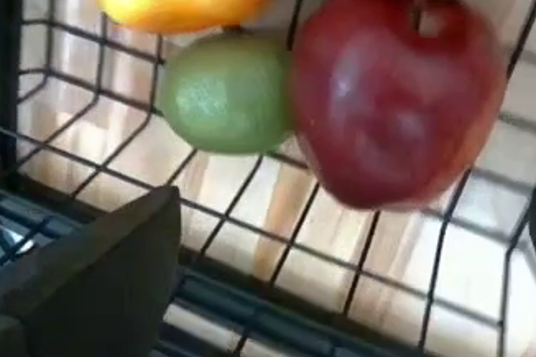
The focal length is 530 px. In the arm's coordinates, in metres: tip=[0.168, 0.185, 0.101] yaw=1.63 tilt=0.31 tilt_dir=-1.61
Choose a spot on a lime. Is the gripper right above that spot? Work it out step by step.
Lime: at (224, 88)
Going straight down, the gripper lands at: (396, 132)
Offset right in the picture ≈ -0.062 m
Offset up in the picture ≈ 0.004 m
Picture right, in the arm's axes = (cos(yaw), sin(yaw)) = (cos(1.63), sin(1.63)) = (-0.059, 0.998)
Picture up, in the arm's axes = (-sin(yaw), cos(yaw)) = (-0.998, -0.059)
Move = offset right * picture right + offset up * picture up = -0.062 * (-0.059, 0.998) + 0.004 * (-0.998, -0.059) = (0.000, -0.062) m
New position = tip + move = (0.168, 0.185) + (0.000, -0.062) = (0.168, 0.123) m
Distance to move = sqrt(0.000^2 + (-0.062)^2) = 0.062 m
Lined up (within 0.02 m)? 0.062 >= 0.02, so no
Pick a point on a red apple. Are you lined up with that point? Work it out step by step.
Red apple: at (398, 86)
Going straight down, the gripper lands at: (396, 132)
Offset right in the picture ≈ 0.000 m
Offset up in the picture ≈ 0.013 m
Picture right, in the arm's axes = (cos(yaw), sin(yaw)) = (cos(1.63), sin(1.63)) = (-0.059, 0.998)
Picture up, in the arm's axes = (-sin(yaw), cos(yaw)) = (-0.998, -0.059)
Move = offset right * picture right + offset up * picture up = 0.000 * (-0.059, 0.998) + 0.013 * (-0.998, -0.059) = (-0.013, -0.001) m
New position = tip + move = (0.168, 0.185) + (-0.013, -0.001) = (0.155, 0.184) m
Distance to move = sqrt((-0.013)^2 + (-0.001)^2) = 0.013 m
Lined up (within 0.02 m)? 0.013 < 0.02, so yes
